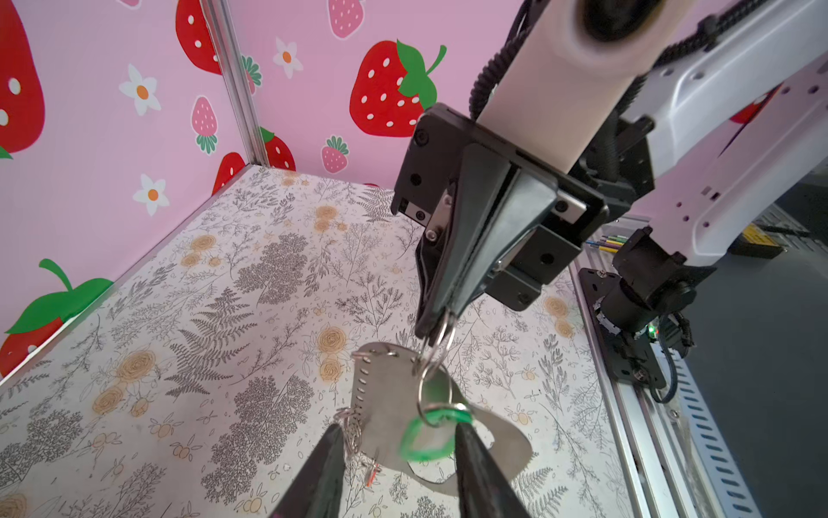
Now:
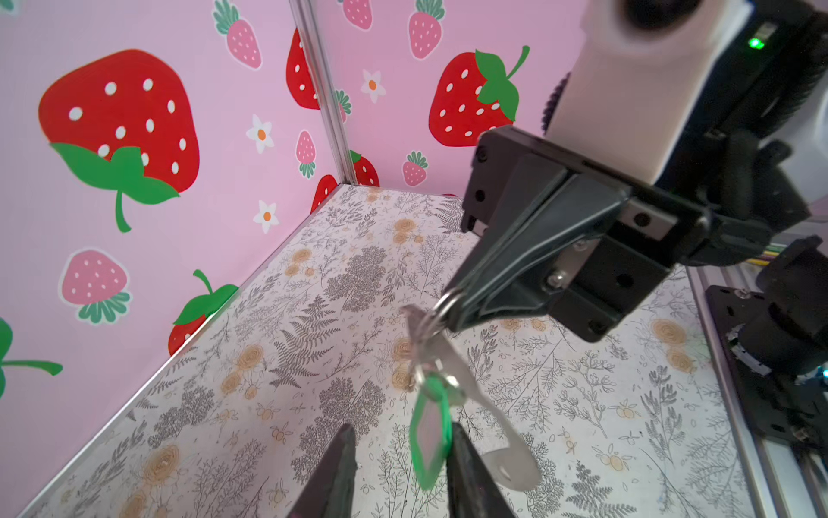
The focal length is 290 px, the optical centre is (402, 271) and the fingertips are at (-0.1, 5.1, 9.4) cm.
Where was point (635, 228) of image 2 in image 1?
[556, 214]
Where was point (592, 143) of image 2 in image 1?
[521, 132]
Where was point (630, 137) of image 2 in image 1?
[555, 129]
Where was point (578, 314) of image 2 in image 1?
[510, 289]
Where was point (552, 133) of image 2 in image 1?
[484, 117]
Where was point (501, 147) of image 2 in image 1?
[442, 132]
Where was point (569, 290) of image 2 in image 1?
[505, 271]
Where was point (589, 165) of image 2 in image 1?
[521, 155]
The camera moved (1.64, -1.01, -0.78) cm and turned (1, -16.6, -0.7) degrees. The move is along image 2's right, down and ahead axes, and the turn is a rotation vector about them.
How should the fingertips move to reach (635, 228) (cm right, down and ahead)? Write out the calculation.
Same point in image 1: (556, 214)
Lens distortion: small
Corrected for the turn = (556, 214) rotated by (-1, 16.6, 0.7) degrees = (688, 209)
Shift in x = 688 - 635 = 53 px
Pixels from centre = 688 - 402 = 286 px
Depth = (focal length * move right - pixels from centre * move ahead) / shift = (290 * 1.64 - 286 * (-0.78)) / 53 = (475.6 - (-223.08)) / 53 = 698.68 / 53 = 13.2 cm
Right of the camera ~ 10.7 cm
Down from the camera ~ -1.8 cm
Offset = (right, down, depth) - fingertips = (10.7, -1.8, 13.2) - (-0.1, 5.1, 9.4) = (10.8, -6.9, 3.8) cm
Between the fingers? no
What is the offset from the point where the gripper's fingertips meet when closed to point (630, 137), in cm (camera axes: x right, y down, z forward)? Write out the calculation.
Same point in image 1: (555, 129)
Lens distortion: small
Corrected for the turn = (555, 129) rotated by (-1, 16.6, 0.7) degrees = (686, 105)
Shift in x = 686 - 630 = 56 px
Pixels from centre = 686 - 402 = 284 px
Depth = (focal length * move right - pixels from centre * move ahead) / shift = (290 * 1.64 - 284 * (-0.78)) / 56 = (475.6 - (-221.52)) / 56 = 697.12 / 56 = 12.4 cm
Right of the camera ~ 9.8 cm
Down from the camera ~ -5.4 cm
Offset = (right, down, depth) - fingertips = (9.8, -5.4, 12.4) - (-0.1, 5.1, 9.4) = (9.9, -10.5, 3.0) cm
Between the fingers? no
